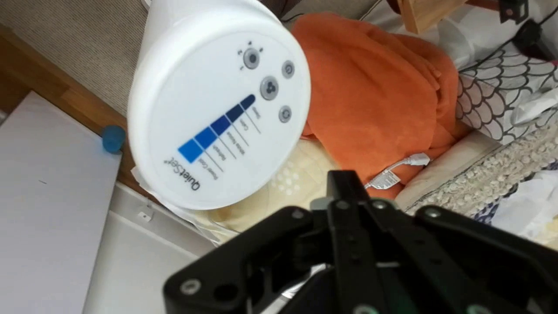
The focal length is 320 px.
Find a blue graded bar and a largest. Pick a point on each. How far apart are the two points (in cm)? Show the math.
Blue graded bar: pixel (216, 128), depth ≈ 20.1 cm
Largest: pixel (269, 87), depth ≈ 21.7 cm
Offset in the image plane ≈ 4.4 cm
Depth offset = 21.7 - 20.1 = 1.6 cm
Total distance = √(offset in the image plane² + depth offset²) = √(4.4² + 1.6²) = 4.7 cm
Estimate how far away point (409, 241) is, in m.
0.097
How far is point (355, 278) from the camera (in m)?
0.080
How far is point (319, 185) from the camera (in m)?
0.646
